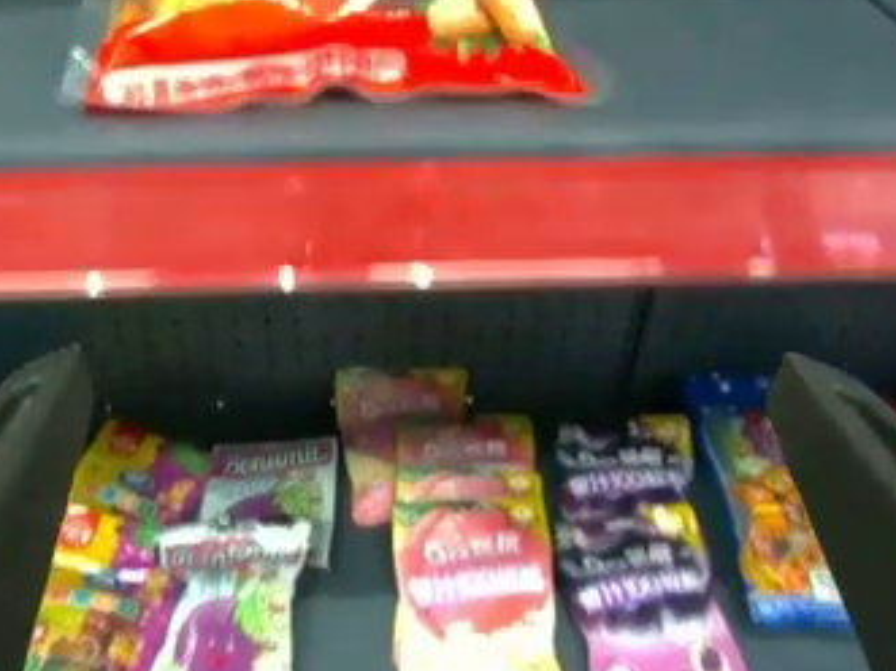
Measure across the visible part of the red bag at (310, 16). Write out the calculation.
Physical span ≈ 17.1 cm
Opposite edges: (85, 16), (545, 16)
Span in the image = 545 − 85 = 460 px
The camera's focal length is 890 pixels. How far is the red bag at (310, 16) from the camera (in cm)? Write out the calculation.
Depth = focal length × physical span / span in the image = 890 × 17.1 / 460 = 33.1 cm
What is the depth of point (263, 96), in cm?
31.5
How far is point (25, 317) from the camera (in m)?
0.712
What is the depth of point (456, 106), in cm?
31.5
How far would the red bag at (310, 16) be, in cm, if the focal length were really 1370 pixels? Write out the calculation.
Depth = focal length × physical span / span in the image = 1370 × 17.1 / 460 = 50.9 cm
